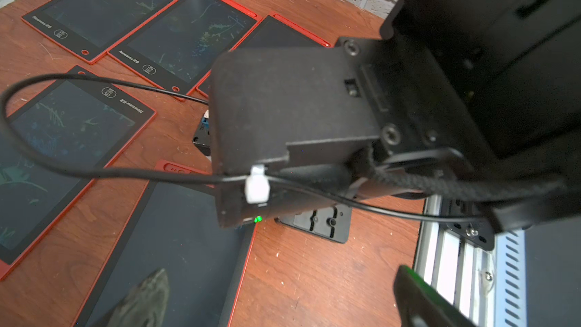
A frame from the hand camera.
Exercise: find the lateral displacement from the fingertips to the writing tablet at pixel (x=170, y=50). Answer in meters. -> 0.178 left
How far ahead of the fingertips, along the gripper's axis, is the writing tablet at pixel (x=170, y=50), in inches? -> 12.7
